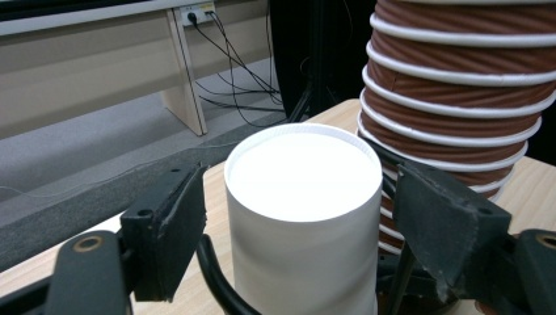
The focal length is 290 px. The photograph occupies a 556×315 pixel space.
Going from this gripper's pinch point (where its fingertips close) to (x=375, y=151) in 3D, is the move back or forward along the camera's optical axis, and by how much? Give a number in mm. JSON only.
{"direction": "forward", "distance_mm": 32}

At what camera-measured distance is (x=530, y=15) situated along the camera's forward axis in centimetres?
9.7

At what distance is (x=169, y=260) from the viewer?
0.242 feet

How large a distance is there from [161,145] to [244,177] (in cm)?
164.6

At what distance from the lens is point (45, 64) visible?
1.07 meters

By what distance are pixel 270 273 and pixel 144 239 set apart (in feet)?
0.13

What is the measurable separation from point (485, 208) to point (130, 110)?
7.257 ft

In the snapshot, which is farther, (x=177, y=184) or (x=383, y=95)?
(x=383, y=95)

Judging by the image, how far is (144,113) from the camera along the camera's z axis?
192.6 centimetres

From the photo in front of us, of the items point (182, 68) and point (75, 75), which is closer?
point (75, 75)

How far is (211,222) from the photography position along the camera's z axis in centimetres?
28.3

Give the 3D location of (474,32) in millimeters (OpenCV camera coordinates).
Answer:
(72, -46, 103)

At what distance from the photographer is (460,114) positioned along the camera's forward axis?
0.12 m

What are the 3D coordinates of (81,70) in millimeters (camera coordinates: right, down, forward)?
(-796, -356, 1146)

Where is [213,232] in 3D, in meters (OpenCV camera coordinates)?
(-0.062, 0.072, 0.272)

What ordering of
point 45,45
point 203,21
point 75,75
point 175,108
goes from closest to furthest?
point 45,45
point 75,75
point 203,21
point 175,108

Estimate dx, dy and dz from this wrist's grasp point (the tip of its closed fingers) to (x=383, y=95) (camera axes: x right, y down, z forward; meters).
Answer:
(0.042, -0.038, 0.024)

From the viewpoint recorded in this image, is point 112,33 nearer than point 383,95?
No

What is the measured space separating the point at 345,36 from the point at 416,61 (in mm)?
1143

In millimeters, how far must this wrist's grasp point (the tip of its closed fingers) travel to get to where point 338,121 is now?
333

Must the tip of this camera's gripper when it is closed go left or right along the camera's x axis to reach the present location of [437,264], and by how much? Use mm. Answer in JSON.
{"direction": "right", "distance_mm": 34}

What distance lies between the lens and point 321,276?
0.09m

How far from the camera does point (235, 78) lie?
1.88 metres

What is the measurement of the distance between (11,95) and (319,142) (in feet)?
4.56

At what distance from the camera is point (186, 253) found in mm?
86

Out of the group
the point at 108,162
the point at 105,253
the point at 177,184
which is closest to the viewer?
the point at 105,253
